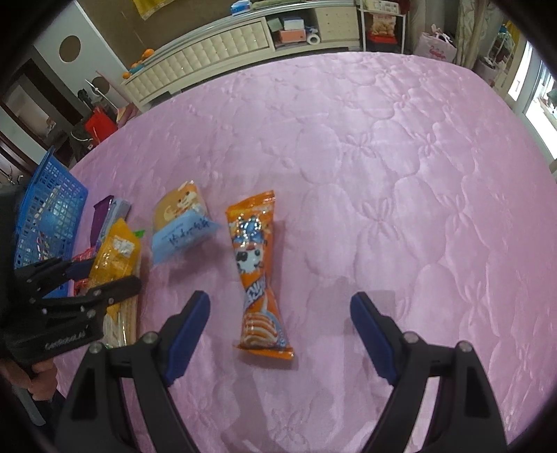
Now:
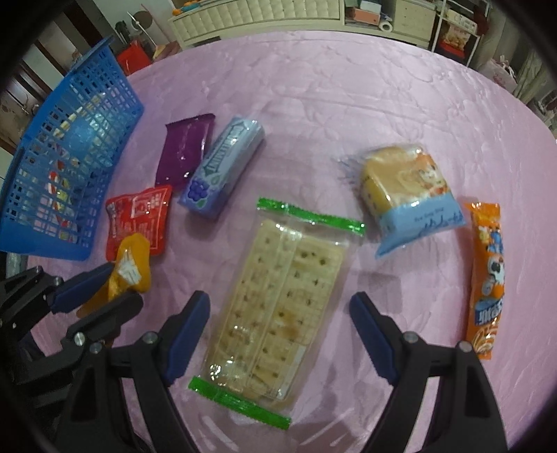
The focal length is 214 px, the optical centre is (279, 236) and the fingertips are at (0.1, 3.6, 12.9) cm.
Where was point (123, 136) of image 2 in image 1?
[77, 215]
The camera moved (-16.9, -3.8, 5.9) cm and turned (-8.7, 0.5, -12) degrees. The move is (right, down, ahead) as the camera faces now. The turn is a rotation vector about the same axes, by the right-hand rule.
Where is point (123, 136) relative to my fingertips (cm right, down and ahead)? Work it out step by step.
Same point in image 1: (77, 215)
Lens distortion: too large to triangulate
Depth ~ 17.1 cm
Right of the camera ~ -17.5 cm
Down from the camera ~ -11.2 cm
From the fingertips = (right, down, depth) - fingertips = (-17.5, -11.2, 17.1) - (0.1, 3.6, 12.9) = (-17.6, -14.8, 4.2) cm
Is that point where the fingertips would close? no
